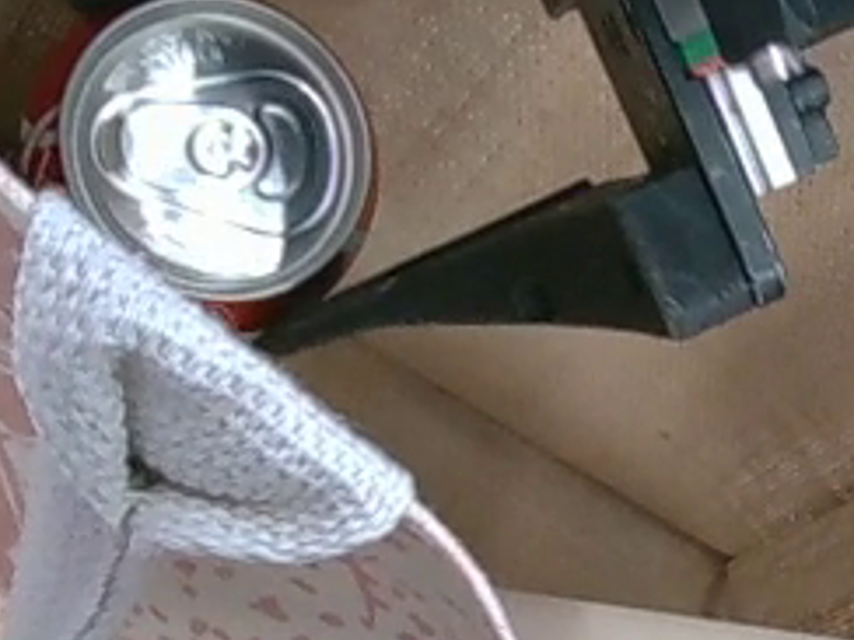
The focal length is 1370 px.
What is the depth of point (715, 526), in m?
0.427
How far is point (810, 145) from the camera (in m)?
0.187
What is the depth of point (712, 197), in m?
0.182
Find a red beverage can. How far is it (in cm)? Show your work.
Location: (201, 127)
Opposite edges: (72, 36), (362, 244)
Size in the image = sqrt((362 - 72)**2 + (244 - 36)**2) = 357 px
True size ~ 6.1 cm
Distance = focal length * true size / size in the image = 1370 * 6.1 / 357 = 23.4 cm
